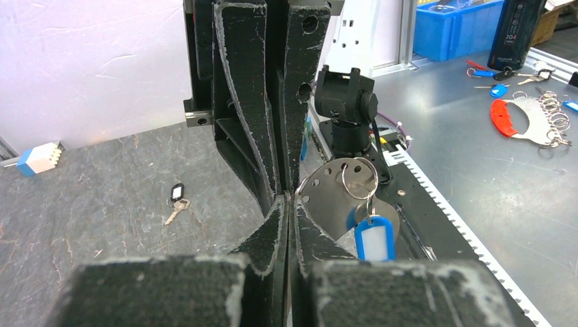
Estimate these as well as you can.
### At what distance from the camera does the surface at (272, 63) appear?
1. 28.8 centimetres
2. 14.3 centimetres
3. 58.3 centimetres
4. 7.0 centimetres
2.

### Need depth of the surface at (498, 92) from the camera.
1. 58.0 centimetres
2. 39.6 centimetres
1.

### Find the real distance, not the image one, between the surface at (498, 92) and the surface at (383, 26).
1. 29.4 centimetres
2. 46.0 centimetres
1.

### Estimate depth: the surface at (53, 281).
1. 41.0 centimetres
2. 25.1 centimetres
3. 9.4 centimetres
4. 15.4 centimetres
1.

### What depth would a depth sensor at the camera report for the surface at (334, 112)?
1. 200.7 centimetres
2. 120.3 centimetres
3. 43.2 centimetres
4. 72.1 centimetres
3.

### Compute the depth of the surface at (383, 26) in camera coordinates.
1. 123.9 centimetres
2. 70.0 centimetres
2.

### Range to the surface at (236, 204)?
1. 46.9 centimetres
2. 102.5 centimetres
1.

